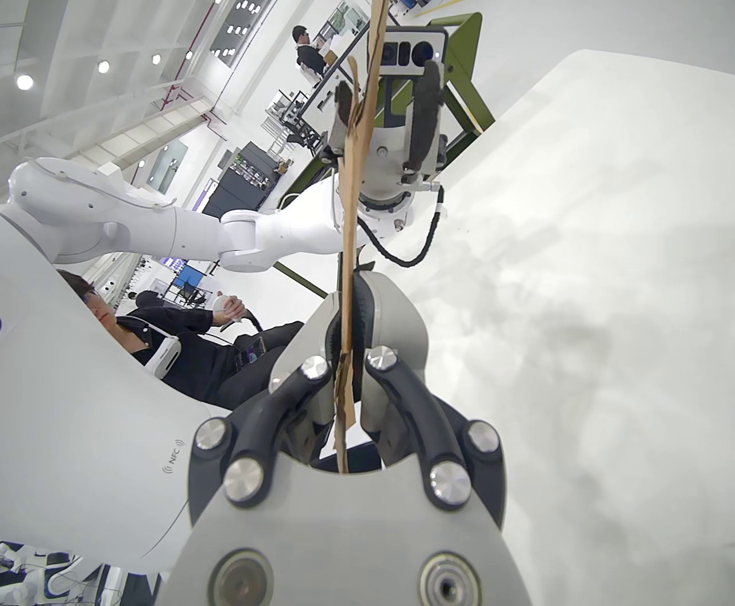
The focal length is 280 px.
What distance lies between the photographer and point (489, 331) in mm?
346

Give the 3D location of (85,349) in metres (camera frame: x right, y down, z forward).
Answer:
(-0.282, 0.056, 0.285)

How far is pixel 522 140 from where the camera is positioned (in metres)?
0.452

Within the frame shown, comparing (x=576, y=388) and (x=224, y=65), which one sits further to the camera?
(x=224, y=65)

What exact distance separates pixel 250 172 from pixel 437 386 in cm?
512.8

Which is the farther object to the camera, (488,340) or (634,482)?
(488,340)

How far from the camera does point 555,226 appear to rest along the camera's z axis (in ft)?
1.103

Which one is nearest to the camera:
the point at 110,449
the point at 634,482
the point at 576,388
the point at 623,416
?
the point at 634,482

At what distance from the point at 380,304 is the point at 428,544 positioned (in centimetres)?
6.5

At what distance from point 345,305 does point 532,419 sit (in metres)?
0.268

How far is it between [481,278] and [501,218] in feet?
0.342

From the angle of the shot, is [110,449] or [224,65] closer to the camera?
[110,449]

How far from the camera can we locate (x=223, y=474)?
0.063m

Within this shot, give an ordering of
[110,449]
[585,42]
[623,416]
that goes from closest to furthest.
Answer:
1. [623,416]
2. [110,449]
3. [585,42]

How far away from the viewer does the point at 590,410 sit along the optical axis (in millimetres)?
232

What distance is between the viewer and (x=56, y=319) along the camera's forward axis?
26.3 centimetres

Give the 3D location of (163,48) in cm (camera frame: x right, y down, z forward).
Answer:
(-346.4, -462.3, 476.6)

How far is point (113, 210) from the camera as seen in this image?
38.1 centimetres

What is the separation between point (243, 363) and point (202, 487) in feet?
3.467

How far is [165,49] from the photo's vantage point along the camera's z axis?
15.676 feet

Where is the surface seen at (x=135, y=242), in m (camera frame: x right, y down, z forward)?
(-0.333, -0.084, 0.419)

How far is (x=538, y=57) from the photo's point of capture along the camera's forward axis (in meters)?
1.640

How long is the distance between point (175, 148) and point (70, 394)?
21.278 ft
